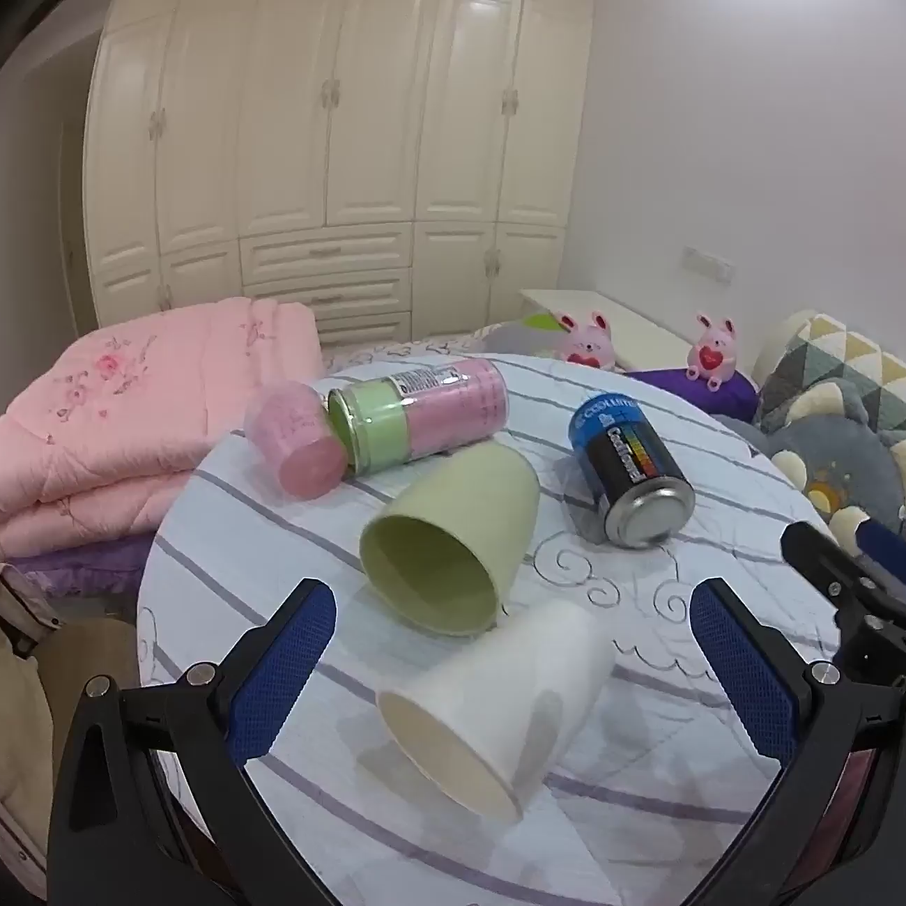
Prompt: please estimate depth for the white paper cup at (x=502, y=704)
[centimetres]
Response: Looking through the camera, the white paper cup at (x=502, y=704) is about 12.9 cm away.

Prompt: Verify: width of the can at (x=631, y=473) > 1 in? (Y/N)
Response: Y

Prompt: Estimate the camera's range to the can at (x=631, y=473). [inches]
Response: The can at (x=631, y=473) lies at roughly 10.4 in from the camera.

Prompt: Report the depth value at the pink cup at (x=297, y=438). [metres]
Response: Along the camera's viewing axis, the pink cup at (x=297, y=438) is 0.264 m out.

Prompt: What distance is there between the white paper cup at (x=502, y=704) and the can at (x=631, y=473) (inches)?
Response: The estimated distance from the can at (x=631, y=473) to the white paper cup at (x=502, y=704) is 6.8 in.

